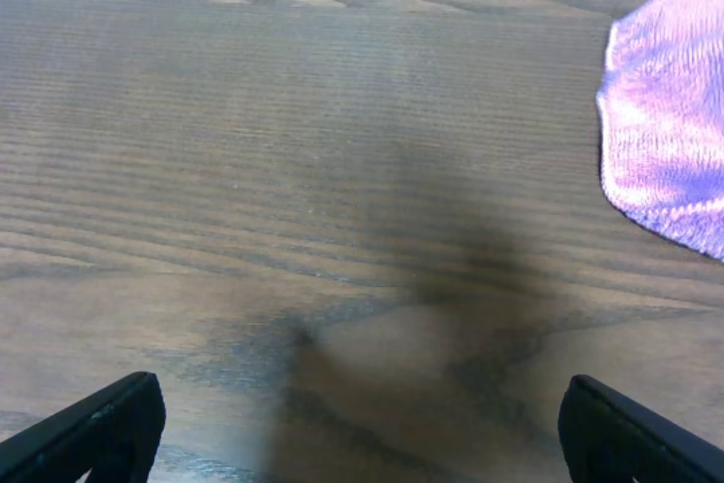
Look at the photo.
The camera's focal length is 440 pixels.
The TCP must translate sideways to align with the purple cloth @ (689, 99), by 0.174 m right.
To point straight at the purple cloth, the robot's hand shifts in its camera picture up.
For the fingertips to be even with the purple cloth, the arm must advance 0.164 m.
